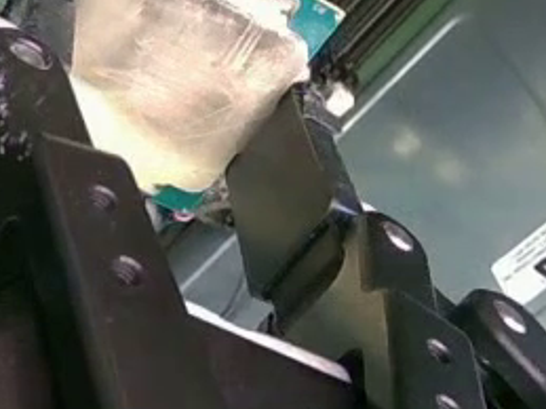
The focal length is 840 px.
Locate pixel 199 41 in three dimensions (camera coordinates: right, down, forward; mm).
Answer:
(-12, -28, 140)

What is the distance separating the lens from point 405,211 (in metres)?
0.276

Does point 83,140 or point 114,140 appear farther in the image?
point 114,140

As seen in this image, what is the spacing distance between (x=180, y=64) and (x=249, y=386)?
7.0 cm

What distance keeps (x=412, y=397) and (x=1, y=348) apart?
0.042 meters

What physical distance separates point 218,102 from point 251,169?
0.013 metres

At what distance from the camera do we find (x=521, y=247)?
0.770 feet

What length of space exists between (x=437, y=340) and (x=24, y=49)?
64 millimetres

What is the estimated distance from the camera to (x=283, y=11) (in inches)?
5.61

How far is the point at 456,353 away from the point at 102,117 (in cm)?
7.4

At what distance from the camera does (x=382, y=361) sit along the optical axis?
0.097m

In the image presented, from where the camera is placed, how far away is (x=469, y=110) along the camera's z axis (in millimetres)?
274

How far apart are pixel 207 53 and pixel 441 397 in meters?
0.072

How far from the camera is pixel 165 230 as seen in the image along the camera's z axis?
0.377 m

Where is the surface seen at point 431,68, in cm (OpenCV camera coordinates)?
(5.3, -4.7, 29.8)

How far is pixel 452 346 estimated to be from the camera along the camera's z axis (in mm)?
104

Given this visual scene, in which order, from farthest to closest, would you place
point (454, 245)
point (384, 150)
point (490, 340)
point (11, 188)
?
point (384, 150) > point (454, 245) > point (490, 340) > point (11, 188)

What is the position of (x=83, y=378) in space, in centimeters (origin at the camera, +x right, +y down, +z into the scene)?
(-1.5, 1.4, 6.8)

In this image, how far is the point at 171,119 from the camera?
5.87 inches

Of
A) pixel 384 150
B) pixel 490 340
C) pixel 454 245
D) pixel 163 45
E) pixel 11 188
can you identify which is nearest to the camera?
pixel 11 188

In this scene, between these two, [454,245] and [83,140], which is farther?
[454,245]

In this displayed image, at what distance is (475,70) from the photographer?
279mm

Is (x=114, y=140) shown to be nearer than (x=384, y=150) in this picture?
Yes
